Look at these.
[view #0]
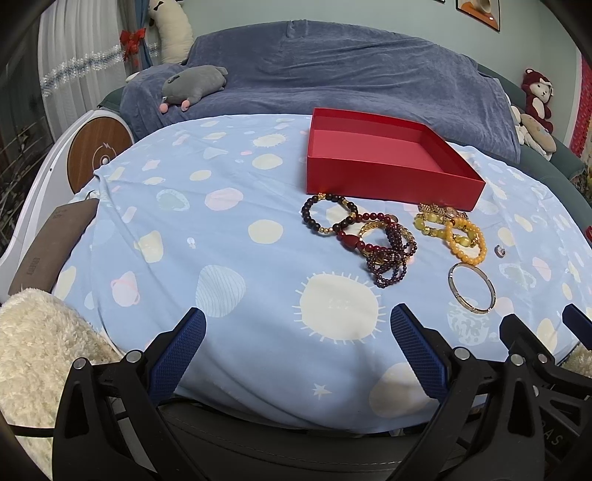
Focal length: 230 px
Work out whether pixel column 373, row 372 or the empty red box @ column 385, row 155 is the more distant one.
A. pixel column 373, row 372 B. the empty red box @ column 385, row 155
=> B
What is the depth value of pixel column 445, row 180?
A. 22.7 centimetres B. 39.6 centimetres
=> A
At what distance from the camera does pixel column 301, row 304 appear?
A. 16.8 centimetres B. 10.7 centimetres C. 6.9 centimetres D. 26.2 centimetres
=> A
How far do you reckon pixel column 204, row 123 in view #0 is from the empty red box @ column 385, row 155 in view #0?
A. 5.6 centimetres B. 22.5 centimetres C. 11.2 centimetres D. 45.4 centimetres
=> D
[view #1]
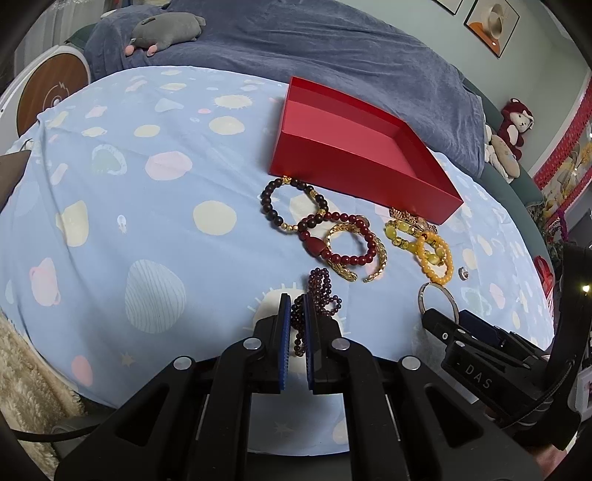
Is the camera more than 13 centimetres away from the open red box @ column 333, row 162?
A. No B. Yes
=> B
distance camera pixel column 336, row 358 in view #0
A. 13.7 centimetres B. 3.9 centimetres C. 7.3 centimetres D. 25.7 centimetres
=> A
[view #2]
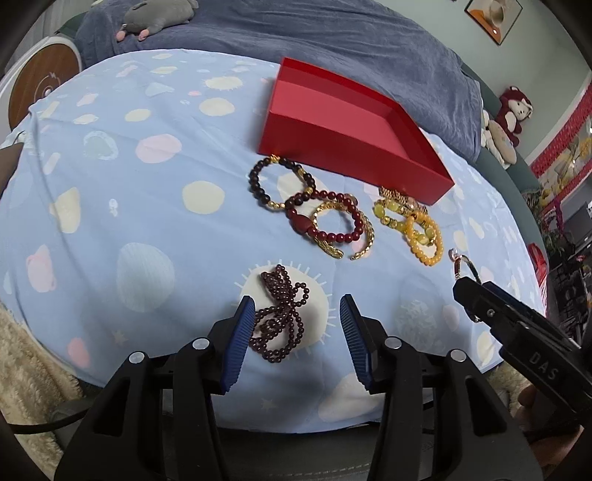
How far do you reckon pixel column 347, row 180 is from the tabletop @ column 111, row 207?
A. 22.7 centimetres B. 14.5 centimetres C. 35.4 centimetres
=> A
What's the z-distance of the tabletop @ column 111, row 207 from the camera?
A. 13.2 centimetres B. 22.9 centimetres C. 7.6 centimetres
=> A
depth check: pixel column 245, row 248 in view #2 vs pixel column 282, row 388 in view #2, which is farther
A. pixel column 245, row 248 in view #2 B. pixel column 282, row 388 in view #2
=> A
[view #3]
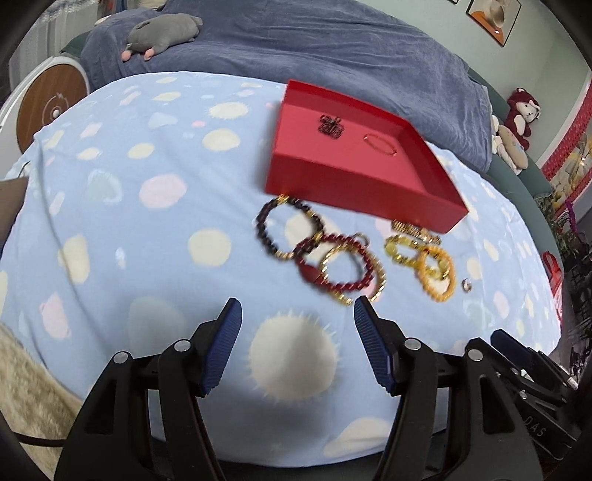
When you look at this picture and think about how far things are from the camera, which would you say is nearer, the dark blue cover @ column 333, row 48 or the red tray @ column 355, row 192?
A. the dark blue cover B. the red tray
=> B
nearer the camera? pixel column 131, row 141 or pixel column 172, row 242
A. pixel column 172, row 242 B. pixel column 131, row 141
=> A
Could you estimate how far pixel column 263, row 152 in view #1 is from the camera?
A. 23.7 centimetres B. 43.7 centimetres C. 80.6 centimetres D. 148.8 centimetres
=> A
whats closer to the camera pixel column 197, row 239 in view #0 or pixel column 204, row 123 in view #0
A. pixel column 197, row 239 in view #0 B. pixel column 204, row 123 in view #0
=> A
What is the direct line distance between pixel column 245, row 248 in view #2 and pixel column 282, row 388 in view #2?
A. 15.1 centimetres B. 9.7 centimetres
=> B
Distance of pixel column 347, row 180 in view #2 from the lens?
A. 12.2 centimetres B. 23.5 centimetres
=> B
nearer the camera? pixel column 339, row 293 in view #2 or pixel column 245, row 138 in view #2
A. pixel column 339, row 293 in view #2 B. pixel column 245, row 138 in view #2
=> A
